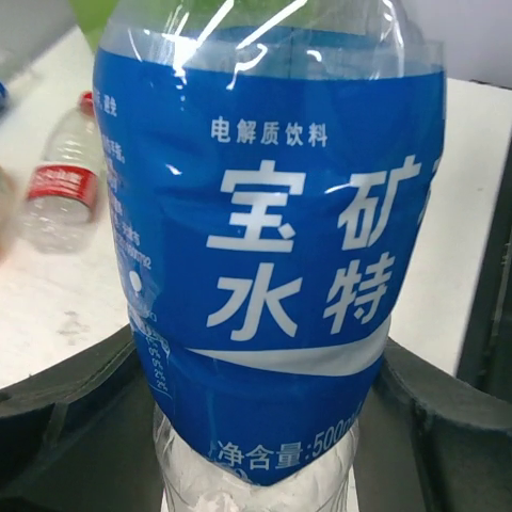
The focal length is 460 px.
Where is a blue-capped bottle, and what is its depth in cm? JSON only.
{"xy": [269, 98], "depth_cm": 5.8}
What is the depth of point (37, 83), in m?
0.682
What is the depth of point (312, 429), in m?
0.085
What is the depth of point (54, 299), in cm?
47.0
